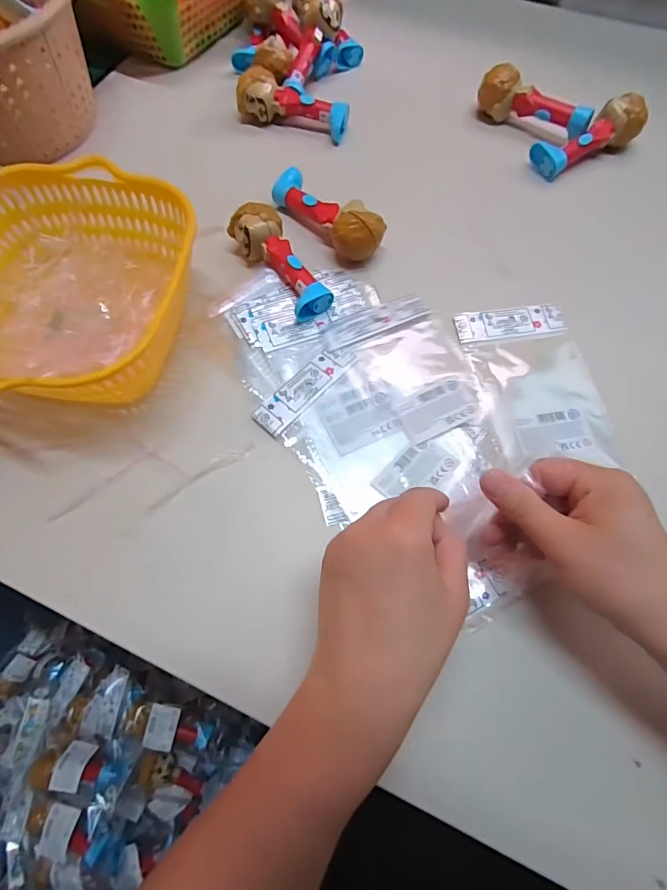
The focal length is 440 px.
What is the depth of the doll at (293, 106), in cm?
47.6
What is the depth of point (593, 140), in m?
0.434
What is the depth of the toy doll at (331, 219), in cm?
41.1
